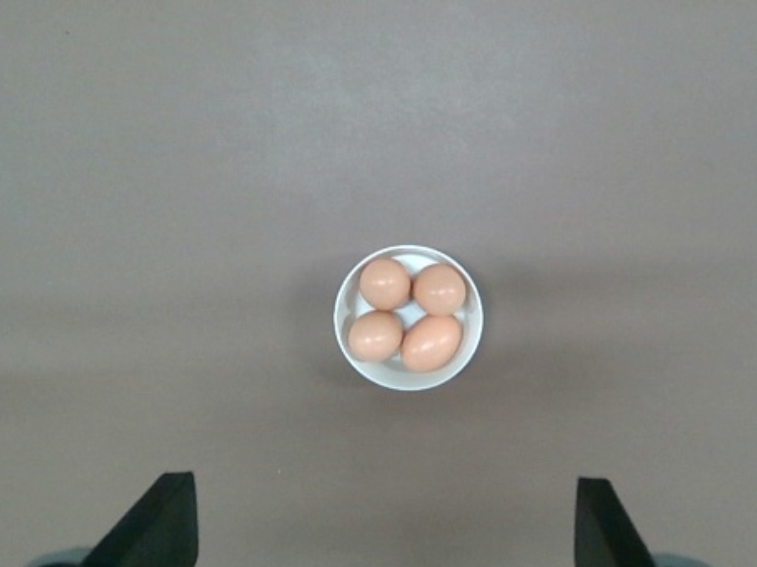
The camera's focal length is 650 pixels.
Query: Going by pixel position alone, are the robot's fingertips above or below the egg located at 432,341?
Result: In the image, the robot's fingertips are below the egg located at 432,341.
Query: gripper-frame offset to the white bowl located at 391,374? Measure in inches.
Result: Go 0.9 inches to the left, 3.2 inches down and 14.3 inches forward.
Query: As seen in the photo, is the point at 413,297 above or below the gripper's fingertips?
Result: The point at 413,297 appears above the gripper's fingertips in the photo.
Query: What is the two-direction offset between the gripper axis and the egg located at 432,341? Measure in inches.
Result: To center the egg located at 432,341 on the tool axis, the gripper moves 0.5 inches to the right and 1.9 inches down.
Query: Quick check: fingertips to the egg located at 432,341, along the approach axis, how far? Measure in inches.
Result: 13.7 inches more.
